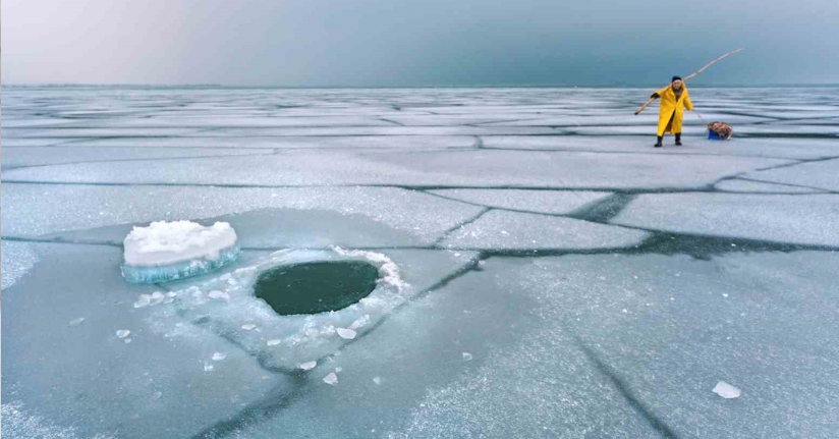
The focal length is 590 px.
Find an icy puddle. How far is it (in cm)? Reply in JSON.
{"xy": [316, 286], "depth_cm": 477.7}
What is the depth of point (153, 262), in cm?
488.1
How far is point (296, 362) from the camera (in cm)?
378.0
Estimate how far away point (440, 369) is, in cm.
375.2
